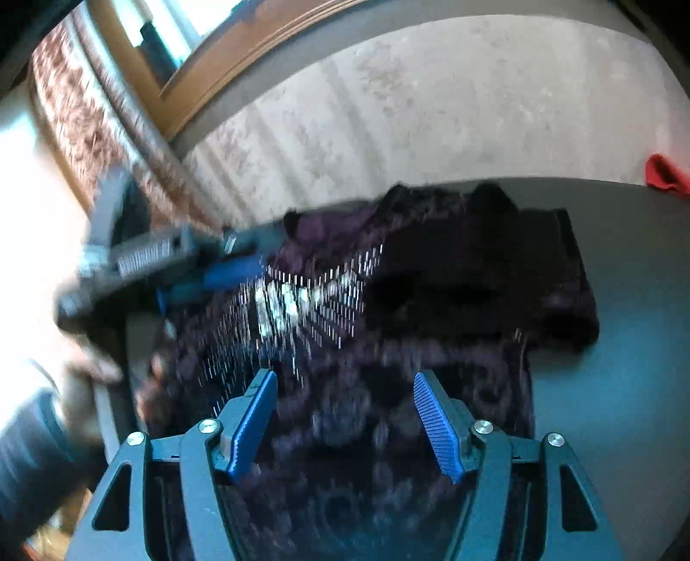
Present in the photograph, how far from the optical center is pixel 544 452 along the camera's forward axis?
57 mm

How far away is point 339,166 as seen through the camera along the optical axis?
16.73 inches

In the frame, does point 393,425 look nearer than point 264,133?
Yes

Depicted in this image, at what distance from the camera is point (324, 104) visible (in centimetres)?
34.0

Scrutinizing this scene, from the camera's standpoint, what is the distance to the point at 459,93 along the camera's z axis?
10.16 inches

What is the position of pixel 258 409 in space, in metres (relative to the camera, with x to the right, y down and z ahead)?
(-0.034, 0.044, 0.095)

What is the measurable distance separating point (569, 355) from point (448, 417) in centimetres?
12.0

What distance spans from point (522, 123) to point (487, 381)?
0.348m

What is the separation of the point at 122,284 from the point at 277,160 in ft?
1.452

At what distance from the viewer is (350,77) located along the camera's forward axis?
0.959 ft

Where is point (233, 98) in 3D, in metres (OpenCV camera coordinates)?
(-0.207, -0.370, 0.359)

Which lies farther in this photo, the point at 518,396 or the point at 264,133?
the point at 264,133

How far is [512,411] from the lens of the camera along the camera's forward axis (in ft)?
0.408

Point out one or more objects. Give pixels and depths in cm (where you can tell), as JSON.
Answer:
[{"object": "pale patterned wall", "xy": [431, 86], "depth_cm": 26.6}, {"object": "grey table", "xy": [625, 302]}]

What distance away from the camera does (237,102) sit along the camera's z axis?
14.37 inches

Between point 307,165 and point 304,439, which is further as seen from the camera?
point 307,165

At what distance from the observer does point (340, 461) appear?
0.148 metres

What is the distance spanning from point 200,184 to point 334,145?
385mm
